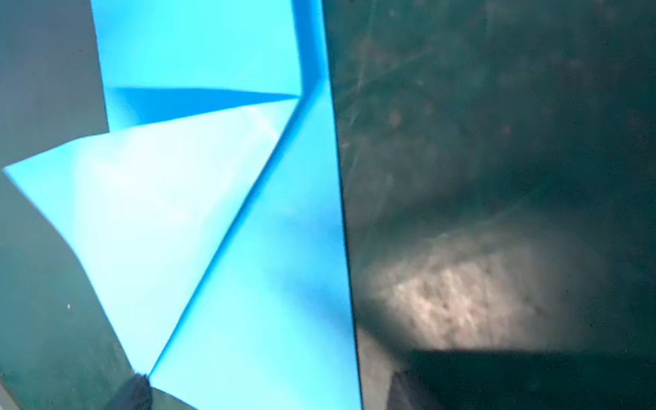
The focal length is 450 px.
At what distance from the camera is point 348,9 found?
0.307ft

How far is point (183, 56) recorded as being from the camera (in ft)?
0.41

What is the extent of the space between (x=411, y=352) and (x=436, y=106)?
1.88 inches

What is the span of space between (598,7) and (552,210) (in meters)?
0.03

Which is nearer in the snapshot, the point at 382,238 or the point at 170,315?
the point at 382,238

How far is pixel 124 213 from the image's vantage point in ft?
0.54

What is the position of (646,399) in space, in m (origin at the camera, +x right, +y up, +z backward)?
(0.046, -0.026, -0.078)

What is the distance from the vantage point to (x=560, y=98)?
75 mm

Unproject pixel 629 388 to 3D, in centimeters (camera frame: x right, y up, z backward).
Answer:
(4.5, -2.5, -7.9)

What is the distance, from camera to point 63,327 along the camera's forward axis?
0.749 ft

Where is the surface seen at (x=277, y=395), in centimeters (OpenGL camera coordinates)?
(-1.5, -4.8, -13.0)

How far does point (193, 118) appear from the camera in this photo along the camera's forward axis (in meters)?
0.13

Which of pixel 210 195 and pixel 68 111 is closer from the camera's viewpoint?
pixel 210 195

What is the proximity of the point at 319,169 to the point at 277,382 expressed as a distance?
59mm

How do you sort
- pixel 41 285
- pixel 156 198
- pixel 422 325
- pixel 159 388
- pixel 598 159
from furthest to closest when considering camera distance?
pixel 41 285 → pixel 159 388 → pixel 156 198 → pixel 422 325 → pixel 598 159

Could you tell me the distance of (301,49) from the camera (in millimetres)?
99

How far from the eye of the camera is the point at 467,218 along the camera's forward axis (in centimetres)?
8.8

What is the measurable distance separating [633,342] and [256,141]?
8.1 centimetres

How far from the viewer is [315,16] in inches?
3.87

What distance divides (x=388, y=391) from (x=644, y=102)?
71 millimetres

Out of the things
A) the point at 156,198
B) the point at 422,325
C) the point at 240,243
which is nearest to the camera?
the point at 422,325

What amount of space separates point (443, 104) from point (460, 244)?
2.5 centimetres

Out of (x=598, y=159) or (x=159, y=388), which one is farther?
(x=159, y=388)
